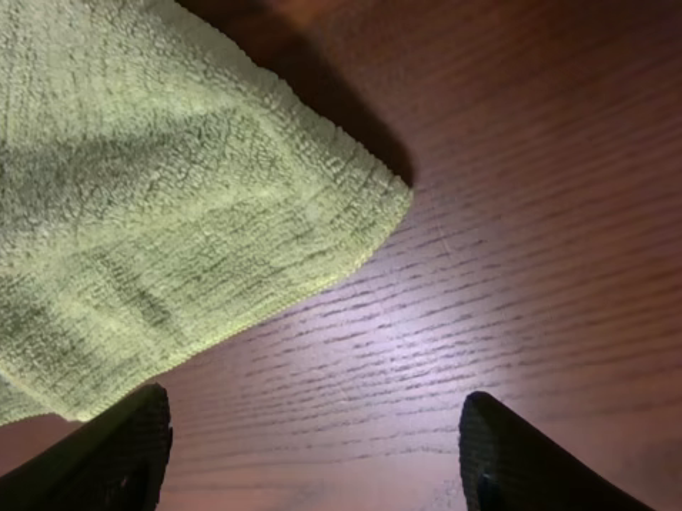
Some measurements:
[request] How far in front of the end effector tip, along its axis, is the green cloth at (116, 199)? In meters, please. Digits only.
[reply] 0.076
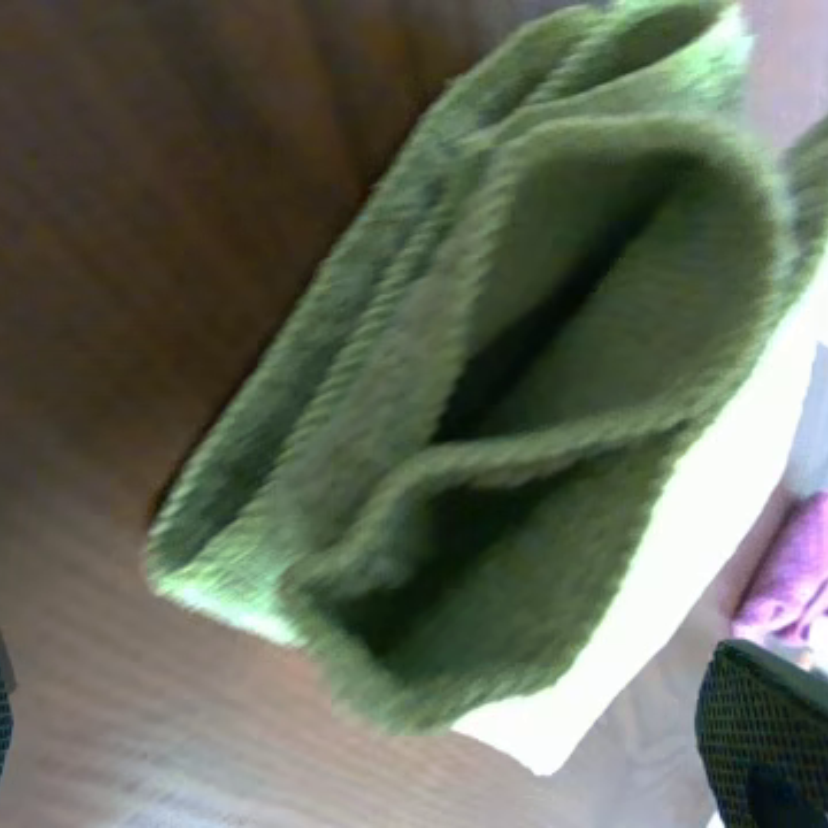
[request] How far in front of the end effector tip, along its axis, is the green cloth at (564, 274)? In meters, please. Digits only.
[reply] 0.021
